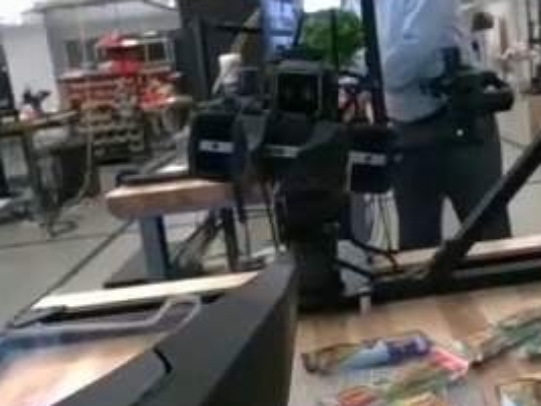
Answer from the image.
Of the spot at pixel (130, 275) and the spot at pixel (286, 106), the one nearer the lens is the spot at pixel (286, 106).
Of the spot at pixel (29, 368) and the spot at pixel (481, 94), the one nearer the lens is the spot at pixel (29, 368).
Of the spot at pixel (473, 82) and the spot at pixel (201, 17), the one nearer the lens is the spot at pixel (473, 82).
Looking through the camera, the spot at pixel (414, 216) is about 2.12 meters away.
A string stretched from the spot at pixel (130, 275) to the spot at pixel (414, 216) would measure 1.11 meters.
